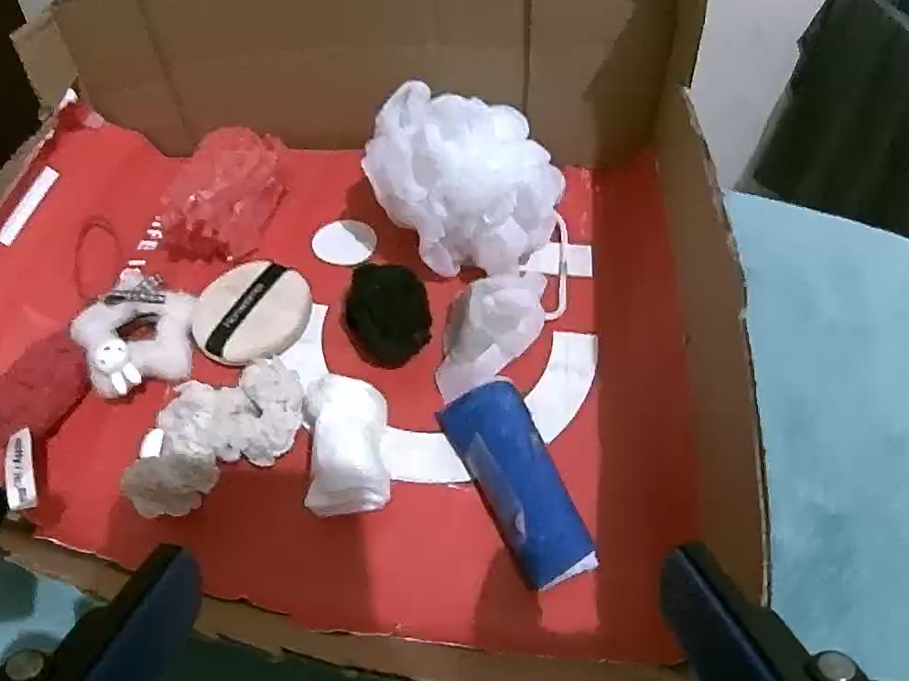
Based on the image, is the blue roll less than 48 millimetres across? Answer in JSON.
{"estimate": true}
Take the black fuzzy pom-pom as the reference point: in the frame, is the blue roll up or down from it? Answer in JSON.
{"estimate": "down"}
